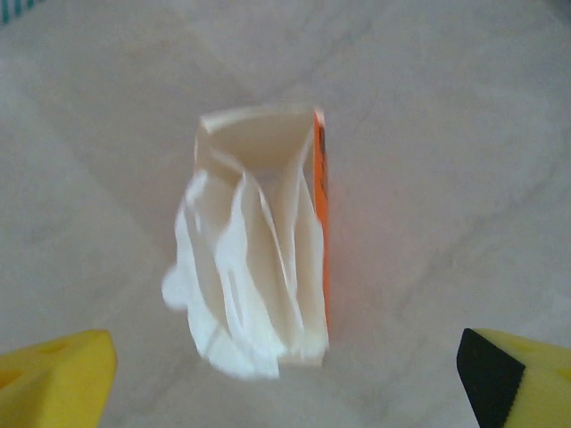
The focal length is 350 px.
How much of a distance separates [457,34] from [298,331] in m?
0.239

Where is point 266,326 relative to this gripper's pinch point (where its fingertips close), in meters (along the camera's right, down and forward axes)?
(-0.008, 0.017, 0.070)

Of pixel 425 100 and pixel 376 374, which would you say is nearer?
pixel 376 374

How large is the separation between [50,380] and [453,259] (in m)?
0.230

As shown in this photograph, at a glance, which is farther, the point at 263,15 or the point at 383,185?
the point at 263,15

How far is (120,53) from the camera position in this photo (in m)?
0.283

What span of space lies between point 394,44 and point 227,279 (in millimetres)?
218

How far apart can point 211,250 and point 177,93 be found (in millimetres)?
177

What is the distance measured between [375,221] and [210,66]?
17.3 cm

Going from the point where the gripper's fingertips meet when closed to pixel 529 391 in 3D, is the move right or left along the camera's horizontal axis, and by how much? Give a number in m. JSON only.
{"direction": "right", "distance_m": 0.047}

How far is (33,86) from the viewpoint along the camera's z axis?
0.288 meters

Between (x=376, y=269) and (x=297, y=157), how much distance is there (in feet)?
0.419

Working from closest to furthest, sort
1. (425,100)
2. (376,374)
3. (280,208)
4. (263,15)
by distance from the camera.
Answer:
(280,208) < (376,374) < (425,100) < (263,15)

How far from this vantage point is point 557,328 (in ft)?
0.724

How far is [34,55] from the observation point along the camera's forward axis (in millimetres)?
292

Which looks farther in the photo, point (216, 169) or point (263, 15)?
point (263, 15)

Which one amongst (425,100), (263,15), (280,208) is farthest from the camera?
(263,15)

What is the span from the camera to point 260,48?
0.270m

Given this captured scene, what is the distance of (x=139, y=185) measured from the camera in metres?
0.266

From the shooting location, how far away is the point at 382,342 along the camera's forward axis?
0.758 feet

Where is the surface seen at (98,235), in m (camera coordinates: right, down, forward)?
(-0.138, 0.016, 0.264)

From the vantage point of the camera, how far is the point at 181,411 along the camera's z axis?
0.786 ft

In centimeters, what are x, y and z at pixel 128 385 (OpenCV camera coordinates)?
(-10.8, 12.1, 24.6)

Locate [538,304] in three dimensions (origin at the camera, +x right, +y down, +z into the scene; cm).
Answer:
(16.6, 5.8, 22.4)

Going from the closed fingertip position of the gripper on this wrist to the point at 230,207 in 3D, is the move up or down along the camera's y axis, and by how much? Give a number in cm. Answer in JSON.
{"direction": "up", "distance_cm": 3.8}

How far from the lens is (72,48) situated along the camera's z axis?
0.288 metres

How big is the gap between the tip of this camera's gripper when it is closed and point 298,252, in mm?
62
